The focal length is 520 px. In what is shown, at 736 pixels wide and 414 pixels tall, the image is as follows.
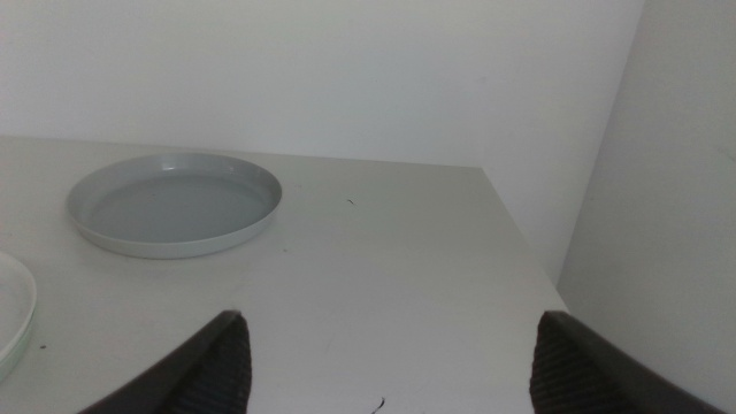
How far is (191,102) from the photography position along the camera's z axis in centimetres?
61.6

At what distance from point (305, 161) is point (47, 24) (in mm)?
317

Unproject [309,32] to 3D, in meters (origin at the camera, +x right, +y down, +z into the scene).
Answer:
(-0.065, -0.193, 0.583)

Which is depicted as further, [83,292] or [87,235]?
[87,235]

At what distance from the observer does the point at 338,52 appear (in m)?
0.596

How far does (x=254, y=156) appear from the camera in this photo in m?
0.637

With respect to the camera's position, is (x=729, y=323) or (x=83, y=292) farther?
(x=729, y=323)

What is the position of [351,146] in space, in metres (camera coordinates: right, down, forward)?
(-0.021, -0.075, 0.654)

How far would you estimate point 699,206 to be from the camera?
496 mm

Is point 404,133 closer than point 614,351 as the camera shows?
No

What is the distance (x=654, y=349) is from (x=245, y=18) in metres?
0.563

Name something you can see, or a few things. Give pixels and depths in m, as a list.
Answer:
- grey bowl [174, 206]: 0.498 m

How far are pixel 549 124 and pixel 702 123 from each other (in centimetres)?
18.3

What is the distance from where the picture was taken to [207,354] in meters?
0.092

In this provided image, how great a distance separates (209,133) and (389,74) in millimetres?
229

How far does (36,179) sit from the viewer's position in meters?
0.519

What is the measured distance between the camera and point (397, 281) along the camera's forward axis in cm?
43.1

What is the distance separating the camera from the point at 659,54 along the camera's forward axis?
0.566 m
